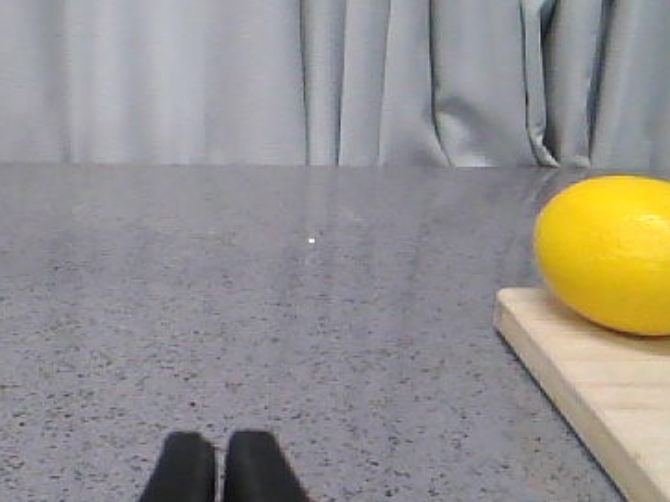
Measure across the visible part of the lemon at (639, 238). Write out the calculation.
Real span: about 6.6 cm
Endpoints: (639, 176), (639, 336)
Apparent span = 336 - 176 = 160 px
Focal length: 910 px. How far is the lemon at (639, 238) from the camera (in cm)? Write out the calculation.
Distance = focal length * real span / apparent span = 910 * 6.6 / 160 = 37.5 cm
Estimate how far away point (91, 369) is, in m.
0.390
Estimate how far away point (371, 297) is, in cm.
47.6
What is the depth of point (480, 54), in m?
0.726
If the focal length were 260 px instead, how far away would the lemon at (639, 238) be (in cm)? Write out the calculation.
Distance = focal length * real span / apparent span = 260 * 6.6 / 160 = 10.7 cm
